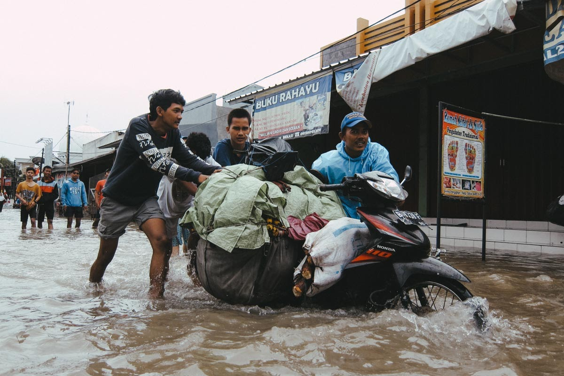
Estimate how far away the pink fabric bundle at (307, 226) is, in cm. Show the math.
Endpoints: (288, 227), (328, 222)
Physical size ≈ 28.4 cm
Size in the image = √((328 - 288)² + (227 - 222)²) = 40 px
Focal length ≈ 420 px
Distance from the camera = focal length × physical size / size in the image = 420 × 28.4 / 40 = 298.2 cm
